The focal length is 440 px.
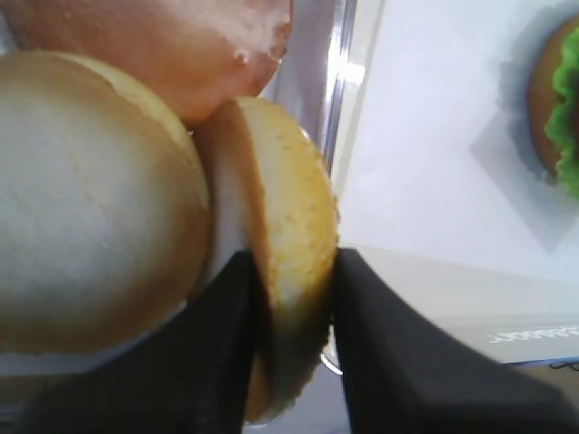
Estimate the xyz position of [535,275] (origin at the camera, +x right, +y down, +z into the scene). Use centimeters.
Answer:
(13.4, 4.3, 24.5)

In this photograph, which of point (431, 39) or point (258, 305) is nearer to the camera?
point (258, 305)

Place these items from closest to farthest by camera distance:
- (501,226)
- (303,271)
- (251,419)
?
(303,271) < (251,419) < (501,226)

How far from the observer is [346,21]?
192 millimetres

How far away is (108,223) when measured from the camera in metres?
0.128

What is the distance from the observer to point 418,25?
205 millimetres

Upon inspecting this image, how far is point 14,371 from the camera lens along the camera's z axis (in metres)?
0.165

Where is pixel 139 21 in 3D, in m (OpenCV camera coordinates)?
(-0.049, -0.057, 0.144)

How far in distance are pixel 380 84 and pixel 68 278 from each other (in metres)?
0.148

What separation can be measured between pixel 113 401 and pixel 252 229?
0.193 feet

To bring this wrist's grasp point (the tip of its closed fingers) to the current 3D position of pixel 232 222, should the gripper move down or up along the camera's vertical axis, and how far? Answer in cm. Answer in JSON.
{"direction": "up", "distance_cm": 2.1}

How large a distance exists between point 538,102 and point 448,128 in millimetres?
47

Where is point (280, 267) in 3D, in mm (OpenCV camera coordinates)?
(-2, 16, 101)

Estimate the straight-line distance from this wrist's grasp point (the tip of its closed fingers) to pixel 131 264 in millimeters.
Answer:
50

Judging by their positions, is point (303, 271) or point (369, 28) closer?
point (303, 271)

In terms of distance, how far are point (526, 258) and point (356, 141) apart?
120 mm

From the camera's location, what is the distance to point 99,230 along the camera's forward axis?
0.128 m

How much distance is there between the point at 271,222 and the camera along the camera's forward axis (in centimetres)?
10.2

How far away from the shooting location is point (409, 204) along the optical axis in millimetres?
214

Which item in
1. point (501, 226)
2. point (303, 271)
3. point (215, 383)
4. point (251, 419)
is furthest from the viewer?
point (501, 226)

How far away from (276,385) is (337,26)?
143 millimetres

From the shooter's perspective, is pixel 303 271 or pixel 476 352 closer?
pixel 476 352

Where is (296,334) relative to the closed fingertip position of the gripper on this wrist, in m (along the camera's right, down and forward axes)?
(0.000, 0.005, -0.016)

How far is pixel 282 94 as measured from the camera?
7.25 inches

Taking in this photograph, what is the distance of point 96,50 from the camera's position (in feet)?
0.467

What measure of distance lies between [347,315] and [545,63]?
18.9cm

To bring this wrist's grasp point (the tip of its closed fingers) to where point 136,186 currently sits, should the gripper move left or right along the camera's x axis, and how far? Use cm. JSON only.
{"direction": "left", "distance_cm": 4.5}
